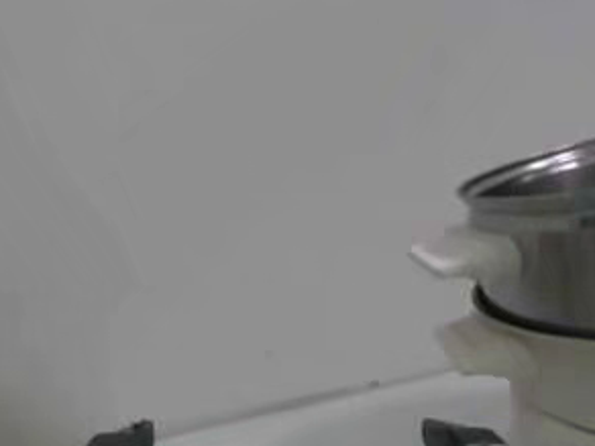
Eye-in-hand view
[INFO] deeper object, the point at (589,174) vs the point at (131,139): The point at (131,139)
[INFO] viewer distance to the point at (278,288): 72 centimeters
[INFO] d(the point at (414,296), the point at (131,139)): 34 centimeters
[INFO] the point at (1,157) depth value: 69 centimeters
